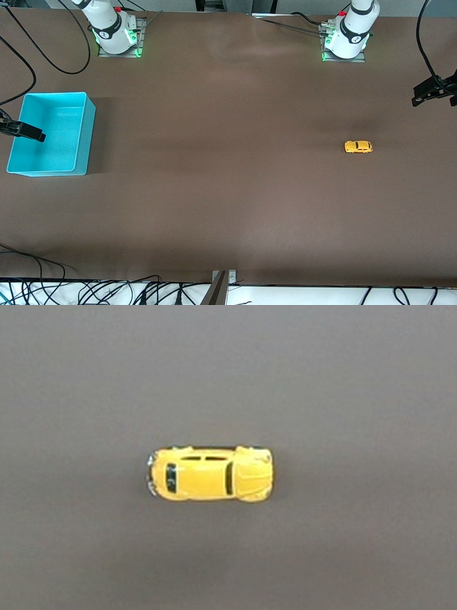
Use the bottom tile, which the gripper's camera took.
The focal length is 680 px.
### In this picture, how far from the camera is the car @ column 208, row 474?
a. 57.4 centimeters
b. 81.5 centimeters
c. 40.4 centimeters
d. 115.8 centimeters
a

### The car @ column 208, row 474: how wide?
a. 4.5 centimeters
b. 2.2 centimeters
a

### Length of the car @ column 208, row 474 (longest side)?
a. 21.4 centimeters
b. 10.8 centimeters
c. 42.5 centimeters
b

